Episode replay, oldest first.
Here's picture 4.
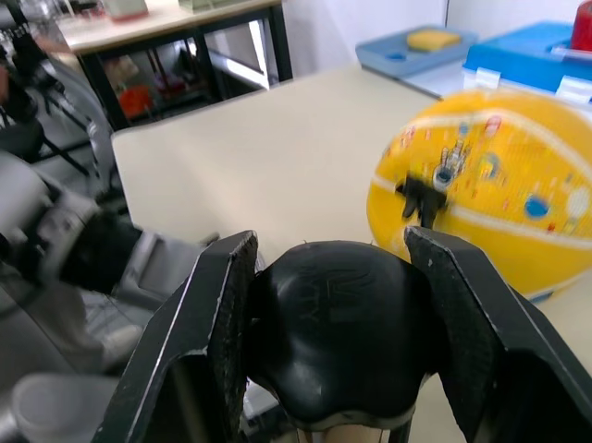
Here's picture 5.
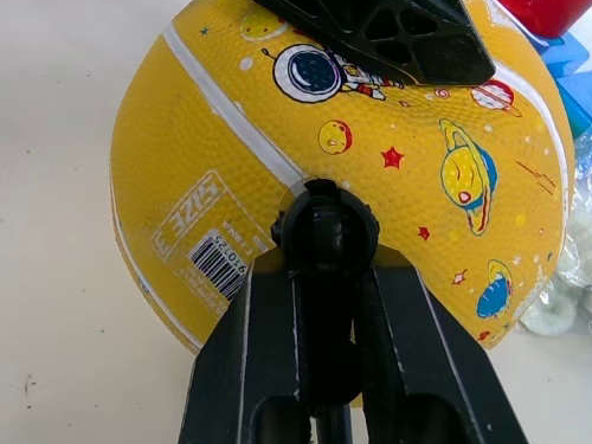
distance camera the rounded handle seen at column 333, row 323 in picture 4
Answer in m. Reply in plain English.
0.070 meters, roughly.
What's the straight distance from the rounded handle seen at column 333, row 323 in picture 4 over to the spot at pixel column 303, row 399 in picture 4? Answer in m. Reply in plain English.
Roughly 0.015 meters in a straight line.
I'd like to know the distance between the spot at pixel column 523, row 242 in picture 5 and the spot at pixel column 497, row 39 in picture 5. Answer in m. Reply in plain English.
Roughly 0.056 meters in a straight line.
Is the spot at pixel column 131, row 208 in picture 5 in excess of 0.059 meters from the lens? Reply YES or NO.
YES
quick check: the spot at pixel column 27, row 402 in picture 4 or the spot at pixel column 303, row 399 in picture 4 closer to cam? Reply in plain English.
The spot at pixel column 303, row 399 in picture 4, by the look of it.
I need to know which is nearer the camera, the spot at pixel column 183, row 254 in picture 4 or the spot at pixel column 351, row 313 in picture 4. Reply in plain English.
It looks like the spot at pixel column 351, row 313 in picture 4 is nearer.
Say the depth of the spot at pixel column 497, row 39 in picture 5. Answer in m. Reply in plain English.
The depth is 0.129 meters.
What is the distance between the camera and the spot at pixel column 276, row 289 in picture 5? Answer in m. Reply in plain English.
It's roughly 0.077 meters from the lens.
